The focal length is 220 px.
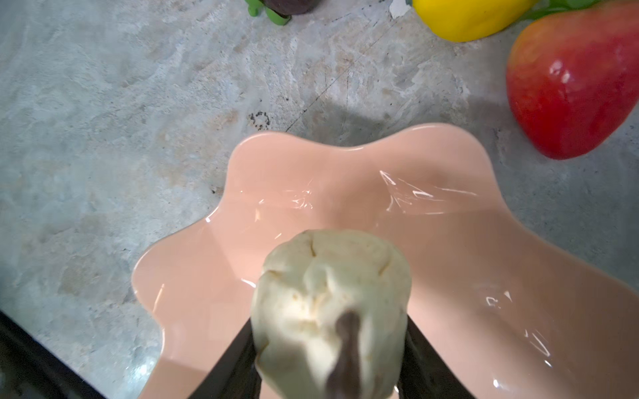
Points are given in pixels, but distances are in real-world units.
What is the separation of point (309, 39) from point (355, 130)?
8.4 cm

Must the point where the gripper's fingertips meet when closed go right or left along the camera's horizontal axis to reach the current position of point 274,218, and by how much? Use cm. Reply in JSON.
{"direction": "left", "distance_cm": 3.5}

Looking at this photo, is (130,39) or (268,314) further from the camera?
(130,39)

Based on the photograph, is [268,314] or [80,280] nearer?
[268,314]

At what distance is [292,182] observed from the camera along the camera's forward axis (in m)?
0.14

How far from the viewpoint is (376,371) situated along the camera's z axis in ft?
0.21

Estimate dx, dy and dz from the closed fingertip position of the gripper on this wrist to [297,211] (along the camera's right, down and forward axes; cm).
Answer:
(-2.0, -4.0, 5.9)

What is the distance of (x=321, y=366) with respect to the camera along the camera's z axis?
6.3 centimetres

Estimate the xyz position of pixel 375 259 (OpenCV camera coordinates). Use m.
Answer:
(0.016, 0.020, 0.075)

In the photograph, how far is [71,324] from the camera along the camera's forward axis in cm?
23.2

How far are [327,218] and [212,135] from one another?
0.14 metres

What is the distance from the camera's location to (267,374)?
0.225 feet

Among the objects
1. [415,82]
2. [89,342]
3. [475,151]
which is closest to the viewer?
[475,151]

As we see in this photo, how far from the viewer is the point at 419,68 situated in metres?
0.17

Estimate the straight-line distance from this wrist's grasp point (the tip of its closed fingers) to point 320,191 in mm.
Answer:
72

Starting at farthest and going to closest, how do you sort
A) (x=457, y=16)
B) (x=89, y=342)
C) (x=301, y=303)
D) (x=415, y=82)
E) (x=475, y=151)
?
(x=89, y=342), (x=415, y=82), (x=457, y=16), (x=475, y=151), (x=301, y=303)

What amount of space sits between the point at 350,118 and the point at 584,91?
0.13 m

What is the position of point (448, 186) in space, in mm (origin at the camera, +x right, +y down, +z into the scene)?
(60, -5, 113)

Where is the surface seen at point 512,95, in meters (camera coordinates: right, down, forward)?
(0.112, -0.058, 0.137)

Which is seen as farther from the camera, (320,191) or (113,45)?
(113,45)

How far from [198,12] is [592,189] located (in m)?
0.34

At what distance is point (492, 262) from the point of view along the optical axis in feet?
0.39

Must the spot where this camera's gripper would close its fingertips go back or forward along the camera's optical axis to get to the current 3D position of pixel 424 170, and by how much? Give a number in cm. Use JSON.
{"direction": "forward", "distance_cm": 1.9}

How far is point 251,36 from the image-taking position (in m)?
0.20

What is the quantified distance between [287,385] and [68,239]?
0.32m

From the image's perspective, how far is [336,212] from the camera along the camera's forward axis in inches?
5.86

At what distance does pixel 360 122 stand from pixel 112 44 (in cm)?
27.9
